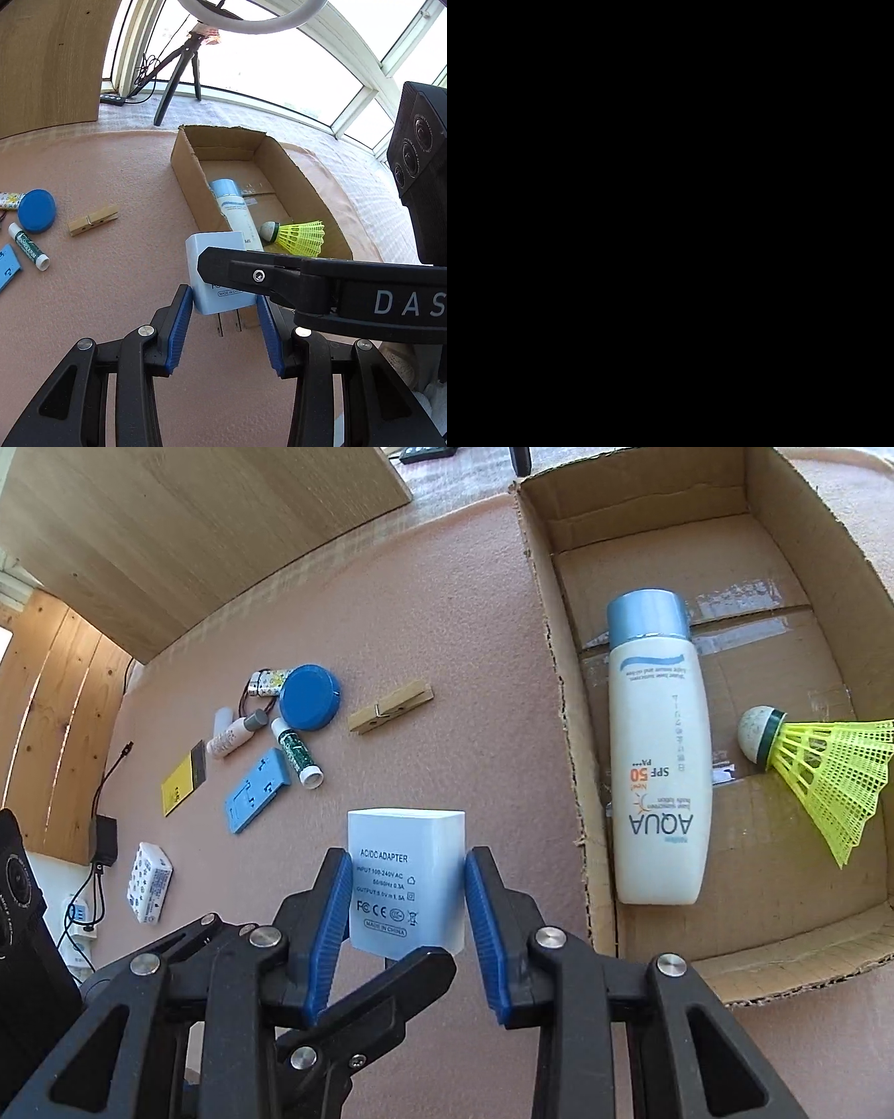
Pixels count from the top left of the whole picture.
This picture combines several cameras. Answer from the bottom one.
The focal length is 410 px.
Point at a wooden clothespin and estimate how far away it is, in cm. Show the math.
Location: (391, 707)
Endpoints: (347, 728), (430, 686)
Apparent size = √((430 − 347)² + (728 − 686)²) = 93 px
Real size ≈ 6.1 cm
Distance from the camera = focal length × real size ÷ apparent size = 410 × 6.1 ÷ 93 = 26.9 cm
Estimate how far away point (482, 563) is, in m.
0.27
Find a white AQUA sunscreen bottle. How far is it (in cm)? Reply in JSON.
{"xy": [659, 758], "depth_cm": 14.1}
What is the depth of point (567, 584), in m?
0.22
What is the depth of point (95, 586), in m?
0.44
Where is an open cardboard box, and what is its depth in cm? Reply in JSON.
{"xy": [572, 716], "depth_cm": 14.7}
